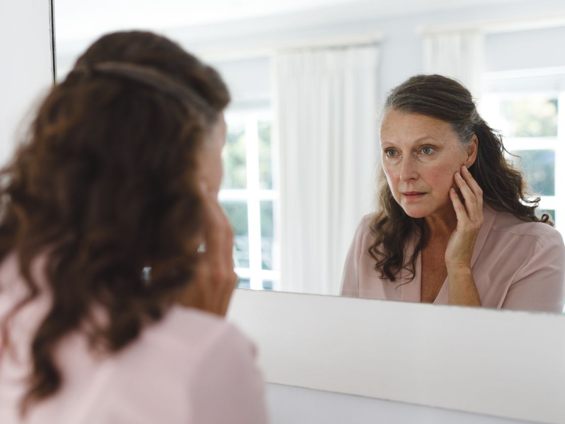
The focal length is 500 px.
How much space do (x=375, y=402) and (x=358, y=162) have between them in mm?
354

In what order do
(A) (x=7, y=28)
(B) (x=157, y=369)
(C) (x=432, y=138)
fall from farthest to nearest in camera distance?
(A) (x=7, y=28), (C) (x=432, y=138), (B) (x=157, y=369)

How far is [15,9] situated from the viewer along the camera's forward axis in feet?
3.09

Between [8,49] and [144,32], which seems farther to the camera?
[8,49]

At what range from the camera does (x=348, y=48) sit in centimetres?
73

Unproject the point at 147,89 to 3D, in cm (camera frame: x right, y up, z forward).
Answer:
(-11, 10, 41)

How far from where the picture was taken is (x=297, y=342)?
79 cm

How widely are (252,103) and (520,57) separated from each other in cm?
39

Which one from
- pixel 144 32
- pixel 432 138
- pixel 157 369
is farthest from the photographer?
pixel 432 138

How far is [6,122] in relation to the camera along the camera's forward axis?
0.98 meters

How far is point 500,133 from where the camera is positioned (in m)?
0.67

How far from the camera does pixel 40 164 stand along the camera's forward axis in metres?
0.40

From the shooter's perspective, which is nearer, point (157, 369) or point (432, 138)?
point (157, 369)

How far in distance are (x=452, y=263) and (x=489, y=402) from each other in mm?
190

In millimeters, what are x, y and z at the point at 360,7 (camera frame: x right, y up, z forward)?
(113, 297, 726)

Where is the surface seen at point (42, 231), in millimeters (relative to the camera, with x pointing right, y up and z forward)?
(-191, -15, 393)

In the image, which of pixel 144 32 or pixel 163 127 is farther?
pixel 144 32

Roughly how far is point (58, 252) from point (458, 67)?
1.79 feet

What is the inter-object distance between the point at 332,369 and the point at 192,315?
0.42 metres

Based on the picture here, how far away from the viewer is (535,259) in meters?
0.69

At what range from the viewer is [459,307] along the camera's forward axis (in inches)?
27.5

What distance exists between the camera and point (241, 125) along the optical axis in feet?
2.68

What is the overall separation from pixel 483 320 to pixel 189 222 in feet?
1.54
